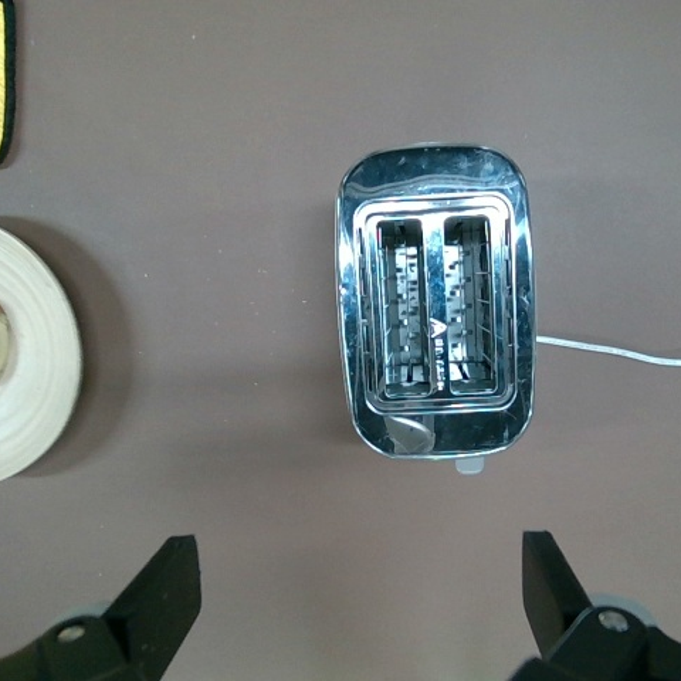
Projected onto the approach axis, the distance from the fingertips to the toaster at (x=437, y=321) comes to 28.1cm.
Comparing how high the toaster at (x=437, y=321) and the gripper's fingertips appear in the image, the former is higher.
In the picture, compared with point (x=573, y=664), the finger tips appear higher.
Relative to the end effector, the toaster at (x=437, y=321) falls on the right.
